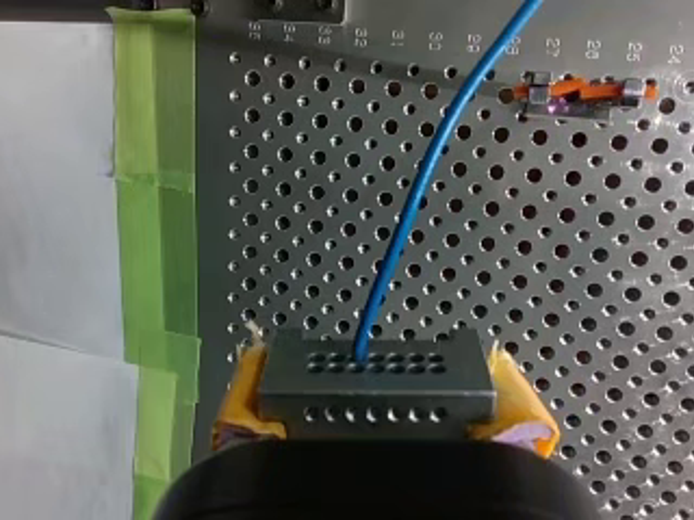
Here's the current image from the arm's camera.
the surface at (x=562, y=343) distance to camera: 37.0 centimeters
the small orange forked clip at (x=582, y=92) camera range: 18.9 centimeters
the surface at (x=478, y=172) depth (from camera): 35.7 centimeters
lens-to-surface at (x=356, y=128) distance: 37.1 centimeters
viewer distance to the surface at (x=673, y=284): 34.9 centimeters
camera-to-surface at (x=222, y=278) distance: 40.4 centimeters
